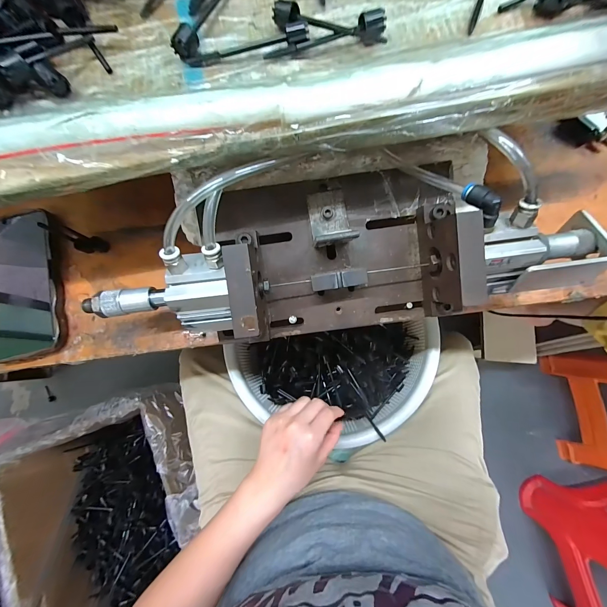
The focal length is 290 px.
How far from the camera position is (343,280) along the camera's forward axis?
25.3cm

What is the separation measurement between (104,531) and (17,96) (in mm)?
794

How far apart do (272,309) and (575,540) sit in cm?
110.7

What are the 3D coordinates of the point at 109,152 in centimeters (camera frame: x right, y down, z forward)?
(-13.1, -10.2, 19.2)

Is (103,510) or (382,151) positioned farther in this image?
(103,510)

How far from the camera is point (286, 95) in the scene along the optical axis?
0.181 metres

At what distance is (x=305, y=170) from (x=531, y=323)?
0.846m

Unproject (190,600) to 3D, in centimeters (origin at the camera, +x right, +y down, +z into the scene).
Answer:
(-10.5, 27.6, 26.6)

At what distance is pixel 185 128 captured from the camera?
0.613 ft

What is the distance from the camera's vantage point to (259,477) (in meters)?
0.304

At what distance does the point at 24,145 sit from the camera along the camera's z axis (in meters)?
0.190

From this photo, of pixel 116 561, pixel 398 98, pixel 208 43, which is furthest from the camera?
pixel 116 561

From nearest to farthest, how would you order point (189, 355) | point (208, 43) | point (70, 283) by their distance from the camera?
point (208, 43), point (70, 283), point (189, 355)

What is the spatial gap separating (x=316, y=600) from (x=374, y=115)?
1.162ft

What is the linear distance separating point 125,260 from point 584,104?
0.453m

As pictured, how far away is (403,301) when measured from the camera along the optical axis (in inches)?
11.26

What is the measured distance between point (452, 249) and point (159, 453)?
587 millimetres

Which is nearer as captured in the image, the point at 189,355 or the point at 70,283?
the point at 70,283

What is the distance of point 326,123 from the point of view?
0.622 feet

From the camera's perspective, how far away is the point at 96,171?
0.645 feet

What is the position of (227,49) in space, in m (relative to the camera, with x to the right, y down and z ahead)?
(-0.056, -0.187, 0.210)

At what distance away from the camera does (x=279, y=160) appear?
217 mm

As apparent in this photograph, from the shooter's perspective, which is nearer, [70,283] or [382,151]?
[382,151]
